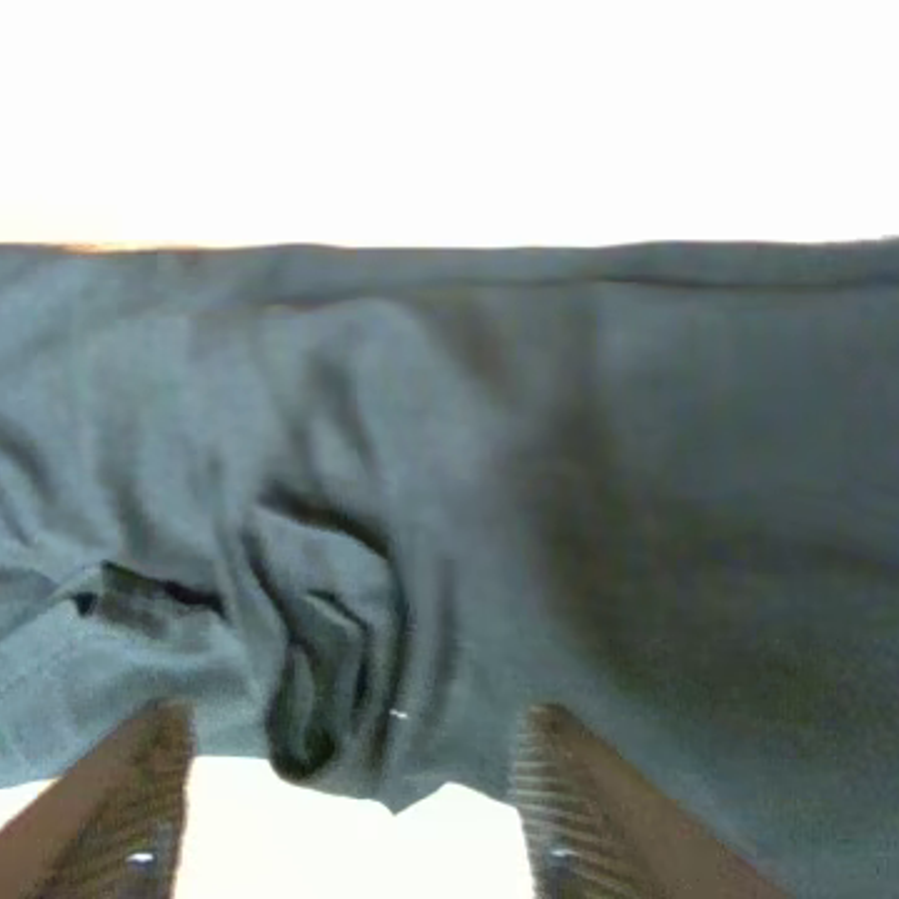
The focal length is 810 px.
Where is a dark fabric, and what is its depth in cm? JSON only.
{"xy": [715, 490], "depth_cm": 20.7}
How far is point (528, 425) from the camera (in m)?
0.218
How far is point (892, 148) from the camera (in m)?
0.179
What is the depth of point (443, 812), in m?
0.261
